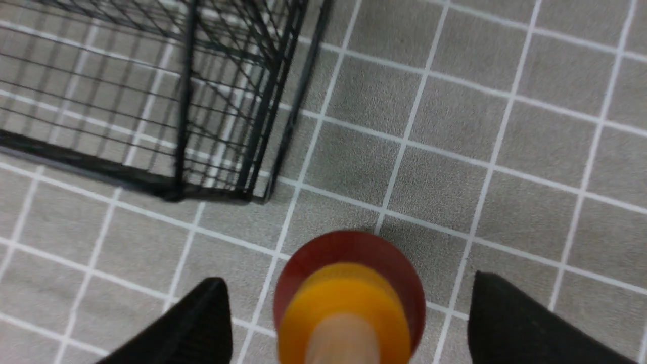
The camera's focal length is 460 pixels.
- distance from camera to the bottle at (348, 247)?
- 162 millimetres.
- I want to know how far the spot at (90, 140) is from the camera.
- I'd estimate 267 millimetres.
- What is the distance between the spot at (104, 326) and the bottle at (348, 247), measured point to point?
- Estimated: 172 millimetres.
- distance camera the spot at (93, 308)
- 258 millimetres or so.
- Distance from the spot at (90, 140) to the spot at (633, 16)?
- That's roughly 313 millimetres.
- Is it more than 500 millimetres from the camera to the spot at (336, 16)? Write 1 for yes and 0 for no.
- 0
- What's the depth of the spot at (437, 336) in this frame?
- Its depth is about 243 millimetres.
